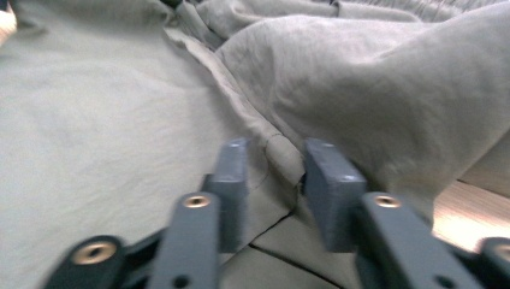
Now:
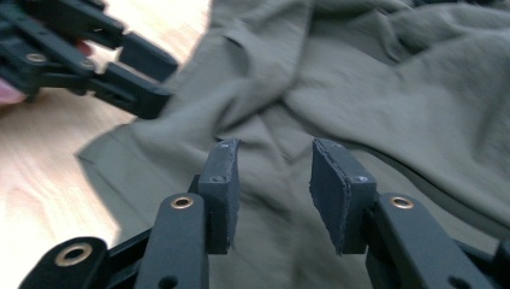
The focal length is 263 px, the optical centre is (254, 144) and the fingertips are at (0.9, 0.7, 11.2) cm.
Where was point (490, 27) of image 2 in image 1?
[279, 14]
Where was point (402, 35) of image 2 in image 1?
[209, 25]
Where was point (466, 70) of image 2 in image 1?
[249, 60]
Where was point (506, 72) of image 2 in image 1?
[270, 61]
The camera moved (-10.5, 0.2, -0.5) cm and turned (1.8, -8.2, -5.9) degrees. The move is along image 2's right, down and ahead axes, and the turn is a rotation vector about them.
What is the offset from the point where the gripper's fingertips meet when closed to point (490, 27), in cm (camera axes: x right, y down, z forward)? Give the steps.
In image 1: (279, 14)
Lens distortion: small
With the camera's turn undone = (279, 14) rotated by (-1.8, 8.2, 5.9) degrees = (330, 26)
Shift in x = 330 - 490 = -160 px
Pixels from centre = 330 - 254 = 76 px
Depth = (focal length * move right - pixels from centre * move ahead) / shift = (263 * (-10.5) - 76 * (-0.5)) / (-160) = (-2761.5 - (-38)) / (-160) = -2723.5 / (-160) = 17.0 cm
Right of the camera = (x - centre x) * depth / focal length = (490 - 254) * 17.0 / 263 = 15.3 cm
Down from the camera = (y - centre y) * depth / focal length = (27 - 144) * 17.0 / 263 = -7.6 cm
From the fingertips = (right, down, depth) - fingertips = (15.3, -7.6, 17.0) - (0.9, 0.7, 11.2) = (14.4, -8.3, 5.8) cm
Is that point where the fingertips would close? no
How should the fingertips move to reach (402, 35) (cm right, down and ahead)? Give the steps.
In image 1: (209, 25)
Lens distortion: small
With the camera's turn undone = (209, 25) rotated by (-1.8, 8.2, 5.9) degrees = (259, 34)
Shift in x = 259 - 402 = -143 px
Pixels from centre = 259 - 254 = 5 px
Depth = (focal length * move right - pixels from centre * move ahead) / shift = (263 * (-10.5) - 5 * (-0.5)) / (-143) = (-2761.5 - (-2.5)) / (-143) = -2759 / (-143) = 19.3 cm
Right of the camera ≈ 11.0 cm
Down from the camera ≈ -8.1 cm
From the fingertips = (right, down, depth) - fingertips = (11.0, -8.1, 19.3) - (0.9, 0.7, 11.2) = (10.1, -8.8, 8.1) cm
Is that point where the fingertips would close? no
